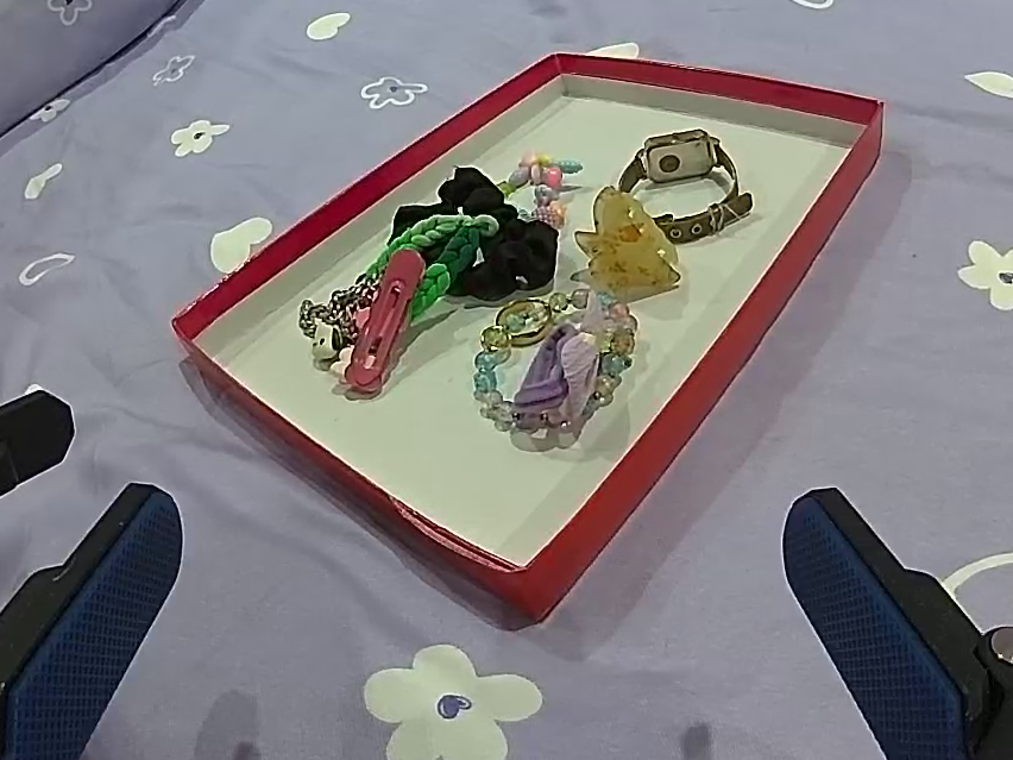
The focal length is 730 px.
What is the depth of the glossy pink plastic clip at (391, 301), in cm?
29.1
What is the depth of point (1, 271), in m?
0.406
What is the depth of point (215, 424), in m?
0.279
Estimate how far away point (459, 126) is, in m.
0.406
